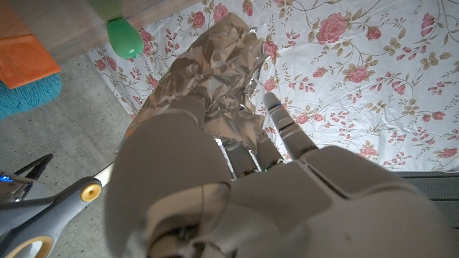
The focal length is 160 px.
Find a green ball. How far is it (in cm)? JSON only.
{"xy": [126, 41], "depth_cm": 36.0}
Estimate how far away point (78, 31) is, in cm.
34.2
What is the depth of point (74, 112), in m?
0.813
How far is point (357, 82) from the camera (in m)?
0.593
